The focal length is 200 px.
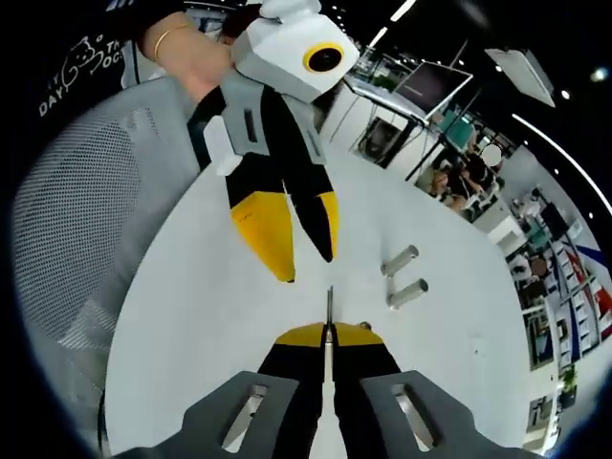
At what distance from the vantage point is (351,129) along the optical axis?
175.2 centimetres

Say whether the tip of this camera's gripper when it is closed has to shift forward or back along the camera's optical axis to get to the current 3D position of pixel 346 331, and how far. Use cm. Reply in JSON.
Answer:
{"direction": "back", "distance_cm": 2.7}

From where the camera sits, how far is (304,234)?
0.286 metres

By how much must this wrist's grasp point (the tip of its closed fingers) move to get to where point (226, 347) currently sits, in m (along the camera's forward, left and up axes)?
(0.037, 0.094, -0.050)

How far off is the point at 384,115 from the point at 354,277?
182.8cm

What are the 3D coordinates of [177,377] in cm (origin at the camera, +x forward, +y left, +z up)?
(12.1, 13.3, -13.6)

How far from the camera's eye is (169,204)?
9.38 inches

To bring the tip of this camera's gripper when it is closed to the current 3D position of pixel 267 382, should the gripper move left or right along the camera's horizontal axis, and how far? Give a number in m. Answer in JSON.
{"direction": "left", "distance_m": 0.020}

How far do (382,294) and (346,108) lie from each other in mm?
1846

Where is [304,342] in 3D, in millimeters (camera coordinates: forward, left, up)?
(88, 6, -52)

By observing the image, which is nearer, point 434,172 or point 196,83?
point 196,83

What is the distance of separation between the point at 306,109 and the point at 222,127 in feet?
0.277

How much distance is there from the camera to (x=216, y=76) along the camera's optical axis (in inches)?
3.97

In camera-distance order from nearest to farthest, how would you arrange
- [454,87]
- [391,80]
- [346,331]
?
[346,331], [454,87], [391,80]

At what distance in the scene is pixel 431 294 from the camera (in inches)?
12.55

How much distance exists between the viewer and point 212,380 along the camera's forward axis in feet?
0.446

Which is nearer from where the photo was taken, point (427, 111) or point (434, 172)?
point (427, 111)

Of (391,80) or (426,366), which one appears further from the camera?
(391,80)

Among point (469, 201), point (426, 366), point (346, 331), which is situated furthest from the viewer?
point (469, 201)

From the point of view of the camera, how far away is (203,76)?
0.350ft

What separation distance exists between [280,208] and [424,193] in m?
0.595

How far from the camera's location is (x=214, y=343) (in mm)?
159

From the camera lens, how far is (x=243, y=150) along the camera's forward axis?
9.1cm

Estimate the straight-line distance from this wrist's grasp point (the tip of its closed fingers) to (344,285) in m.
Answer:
0.139

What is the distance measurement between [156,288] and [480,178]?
2497mm

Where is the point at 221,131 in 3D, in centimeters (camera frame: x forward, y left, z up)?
(8.7, 5.0, 5.3)

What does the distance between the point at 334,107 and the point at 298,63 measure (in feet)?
6.250
